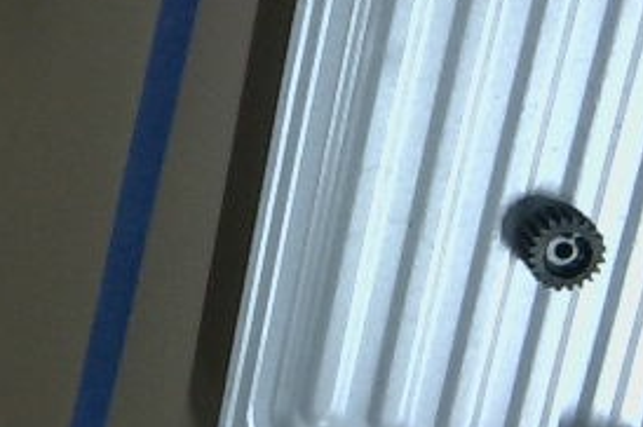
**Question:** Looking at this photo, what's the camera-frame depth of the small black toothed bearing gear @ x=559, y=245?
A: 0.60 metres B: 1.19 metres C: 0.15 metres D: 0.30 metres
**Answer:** D: 0.30 metres

